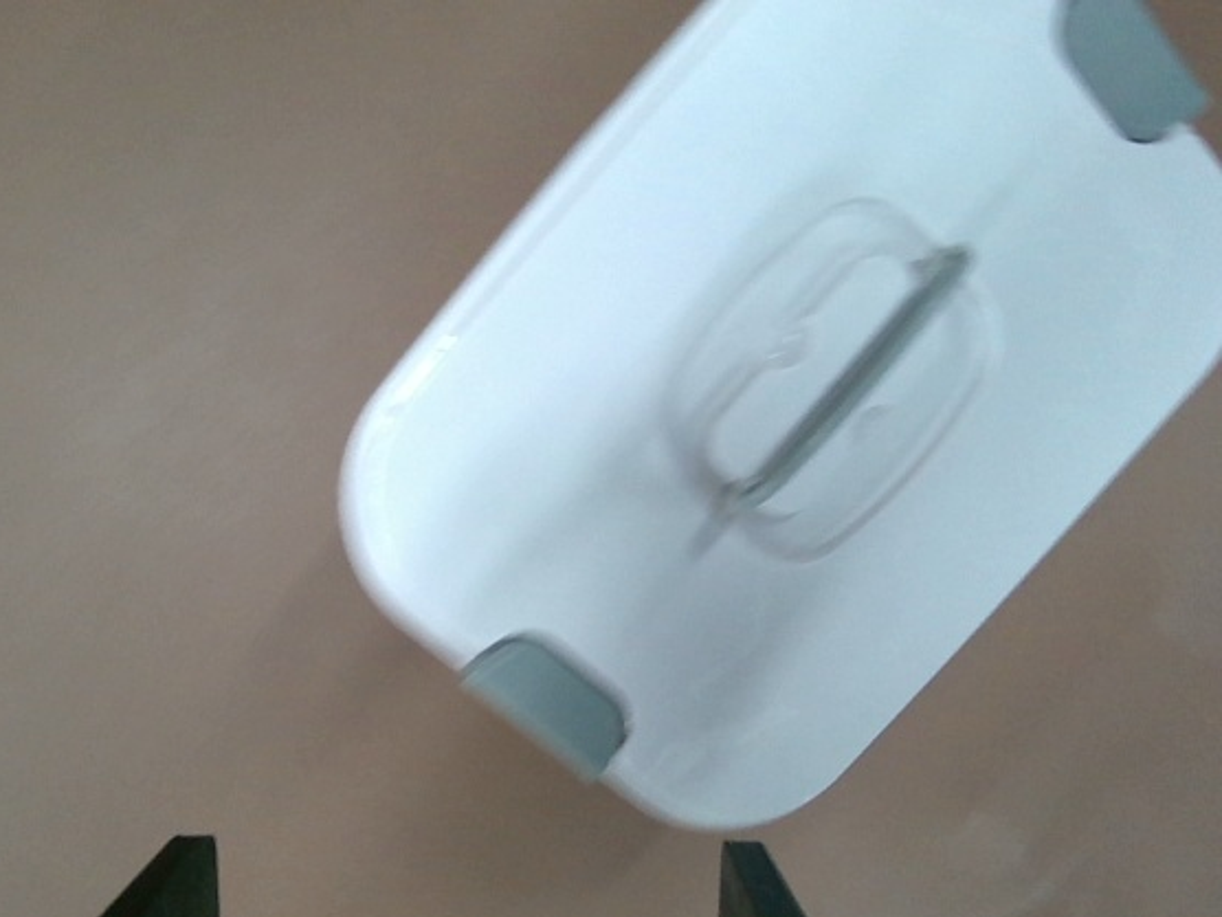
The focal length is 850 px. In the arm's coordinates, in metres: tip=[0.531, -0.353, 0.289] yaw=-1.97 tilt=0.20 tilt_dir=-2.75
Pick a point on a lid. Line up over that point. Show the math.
Lid: pixel (858, 295)
Spot straight below the gripper: (439, 625)
Error right in the picture ≈ 0.159 m
Error up in the picture ≈ 0.113 m
Picture right, in the arm's axes = (cos(yaw), sin(yaw)) = (cos(-1.97), sin(-1.97)) = (-0.389, -0.921)
Picture up, in the arm's axes = (-sin(yaw), cos(yaw)) = (0.921, -0.389)
Move = error right × picture right + error up × picture up = 0.159 × (-0.389, -0.921) + 0.113 × (0.921, -0.389) = (0.042, -0.190) m
Goal = tip + move = (0.531, -0.353) + (0.042, -0.190) = (0.573, -0.543) m
Distance to move = √(0.042² + (-0.190)²) = 0.195 m
Already lined up (within 0.02 m)? 0.195 ≥ 0.02, so no
